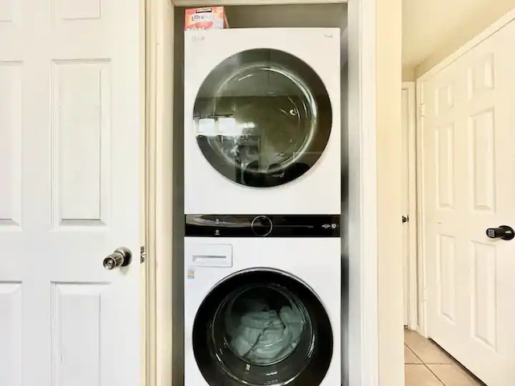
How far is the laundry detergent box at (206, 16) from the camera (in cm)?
148.1
